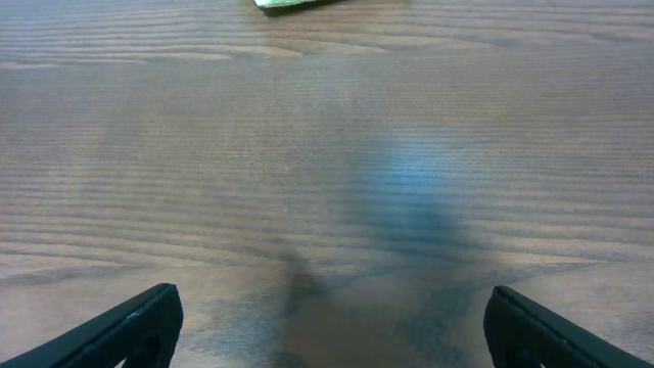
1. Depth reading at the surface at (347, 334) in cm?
roughly 17 cm
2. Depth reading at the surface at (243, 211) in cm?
roughly 21 cm
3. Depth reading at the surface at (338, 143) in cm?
roughly 23 cm
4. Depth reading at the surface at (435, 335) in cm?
roughly 17 cm
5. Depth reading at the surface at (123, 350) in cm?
roughly 7 cm
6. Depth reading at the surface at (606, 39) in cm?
roughly 27 cm
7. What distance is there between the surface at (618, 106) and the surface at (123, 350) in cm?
roughly 31 cm
